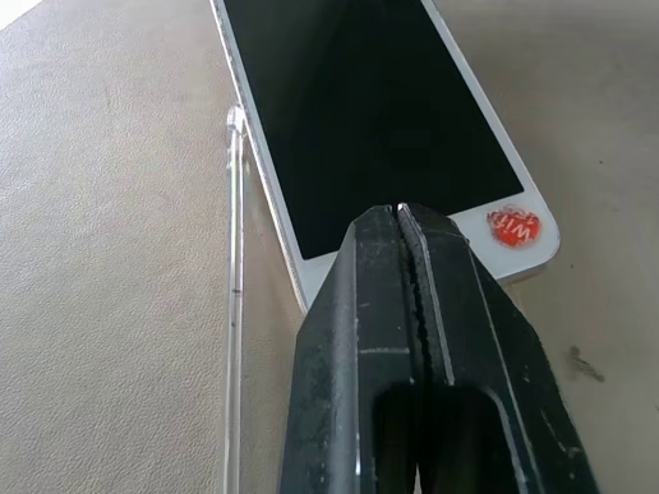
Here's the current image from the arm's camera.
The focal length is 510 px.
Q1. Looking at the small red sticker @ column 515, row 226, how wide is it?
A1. 11mm

